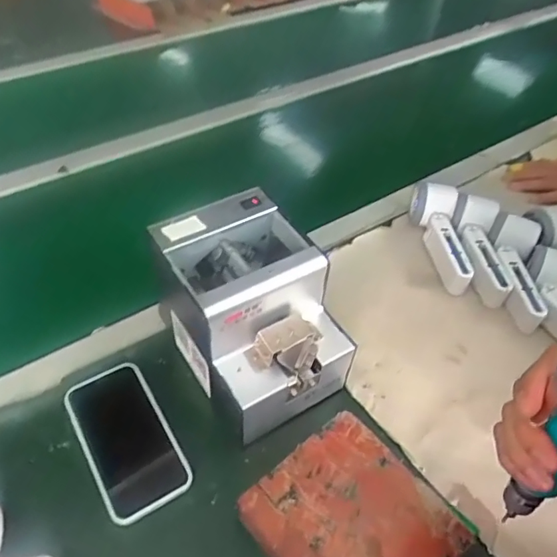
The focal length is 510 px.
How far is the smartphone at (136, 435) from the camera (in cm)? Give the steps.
Edge pixels: (92, 376), (158, 508)
Real size across the view ≈ 13.8 cm
Size in pixels = √((158 − 92)² + (508 − 376)²) = 148 px
Depth = focal length × real size ÷ size in pixels = 510 × 13.8 ÷ 148 = 47.6 cm
